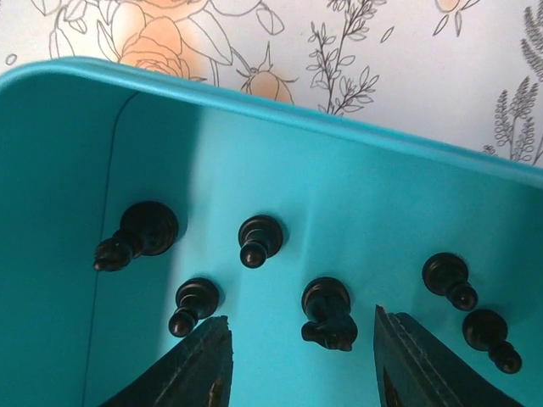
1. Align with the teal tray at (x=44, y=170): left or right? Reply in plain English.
Horizontally, the teal tray at (x=44, y=170) is offset from the gripper to the left.
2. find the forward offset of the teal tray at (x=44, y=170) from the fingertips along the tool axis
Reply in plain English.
Along the tool axis, the teal tray at (x=44, y=170) sits beyond the tool tip by 15 mm.
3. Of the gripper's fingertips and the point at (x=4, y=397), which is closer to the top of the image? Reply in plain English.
The gripper's fingertips are closer to the top edge than the point at (x=4, y=397).
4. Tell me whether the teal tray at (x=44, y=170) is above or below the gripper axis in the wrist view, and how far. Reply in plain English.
In the end effector frame, the vertical misalignment between the approach axis and the teal tray at (x=44, y=170) is 40 mm up.
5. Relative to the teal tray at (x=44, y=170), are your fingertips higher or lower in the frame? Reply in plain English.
The fingertips are lower in the frame.
